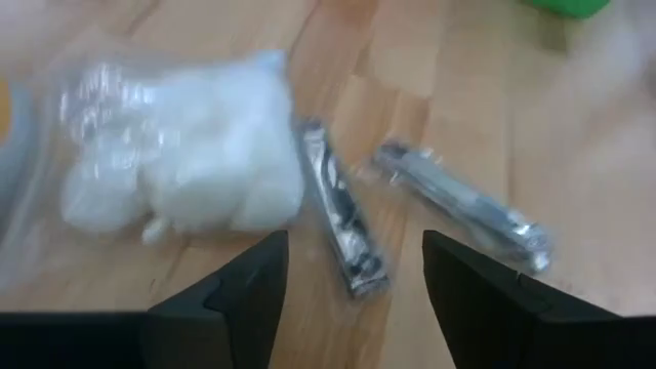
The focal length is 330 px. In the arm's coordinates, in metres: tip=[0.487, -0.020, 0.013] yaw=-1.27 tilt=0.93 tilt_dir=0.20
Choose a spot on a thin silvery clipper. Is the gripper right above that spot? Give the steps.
Thin silvery clipper: at (363, 271)
Where the gripper would land: (353, 260)
Gap right in the image: about 0.004 m
Gap up in the image: about -0.002 m
Image right, in the arm's axes = (cos(yaw), sin(yaw)) = (cos(-1.27), sin(-1.27)) = (0.296, -0.955)
Image up, in the arm's axes = (-sin(yaw), cos(yaw)) = (0.955, 0.296)
Move = gap right * image right + gap up * image up = 0.004 * (0.296, -0.955) + (-0.002) * (0.955, 0.296) = (-0.001, -0.004) m
Goal = tip + move = (0.487, -0.020) + (-0.001, -0.004) = (0.486, -0.024) m
Distance to move = sqrt((-0.001)^2 + (-0.004)^2) = 0.004 m
Lined up (within 0.02 m)? 0.004 < 0.02, so yes
